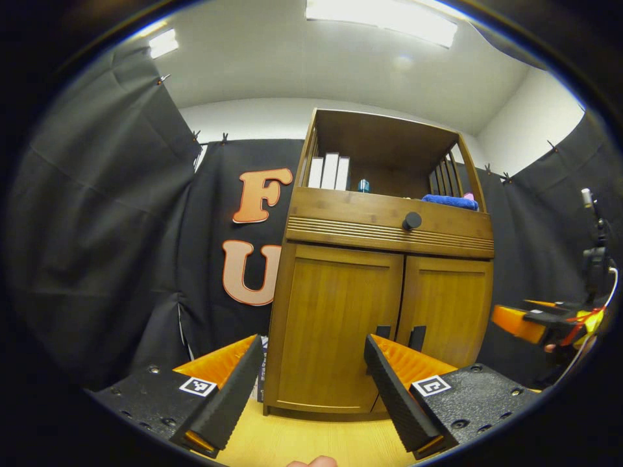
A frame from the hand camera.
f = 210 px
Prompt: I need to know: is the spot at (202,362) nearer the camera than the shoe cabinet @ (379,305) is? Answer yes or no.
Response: Yes.

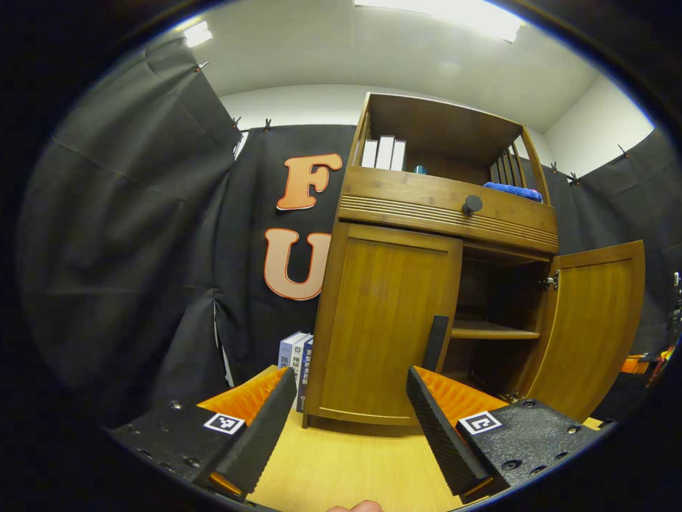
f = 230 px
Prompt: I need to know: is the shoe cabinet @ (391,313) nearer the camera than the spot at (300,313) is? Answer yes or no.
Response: Yes.

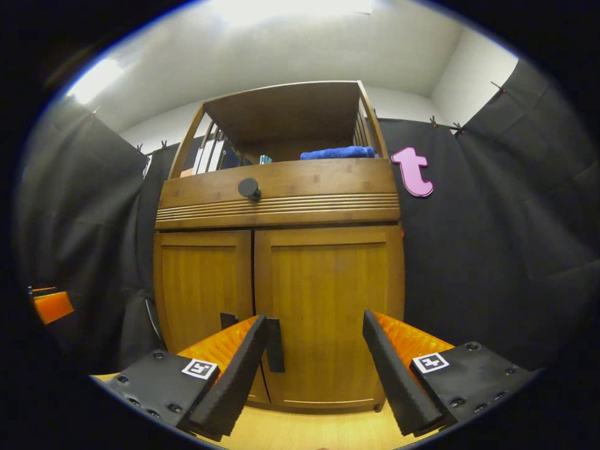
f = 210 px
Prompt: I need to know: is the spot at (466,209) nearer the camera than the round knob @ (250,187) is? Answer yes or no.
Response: No.

